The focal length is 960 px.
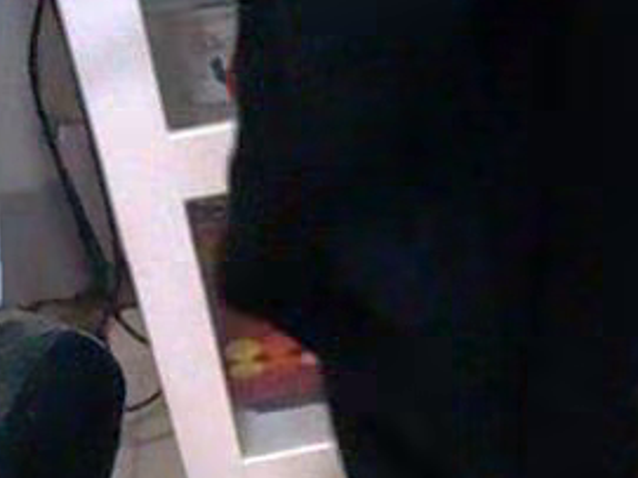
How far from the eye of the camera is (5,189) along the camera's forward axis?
101.6 cm

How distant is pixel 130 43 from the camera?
2.422 ft

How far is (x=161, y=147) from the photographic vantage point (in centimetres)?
77.9

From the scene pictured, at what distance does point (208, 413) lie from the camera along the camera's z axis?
90.0 centimetres

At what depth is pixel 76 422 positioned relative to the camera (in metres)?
0.09

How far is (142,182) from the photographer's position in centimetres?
78.9

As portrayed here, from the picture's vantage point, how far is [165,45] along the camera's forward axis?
2.517 feet

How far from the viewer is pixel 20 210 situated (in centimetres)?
102.0
